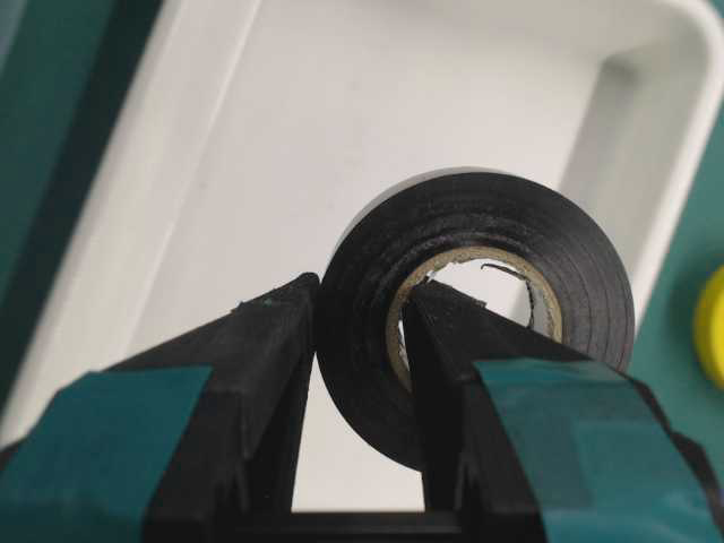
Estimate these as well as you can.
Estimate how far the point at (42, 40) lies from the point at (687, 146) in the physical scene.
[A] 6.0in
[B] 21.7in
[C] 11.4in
C
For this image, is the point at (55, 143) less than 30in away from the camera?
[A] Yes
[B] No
A
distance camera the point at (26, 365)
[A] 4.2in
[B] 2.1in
A
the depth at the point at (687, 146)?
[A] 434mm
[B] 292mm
B
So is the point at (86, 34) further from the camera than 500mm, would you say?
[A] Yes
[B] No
B
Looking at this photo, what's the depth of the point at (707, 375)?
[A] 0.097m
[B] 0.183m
A
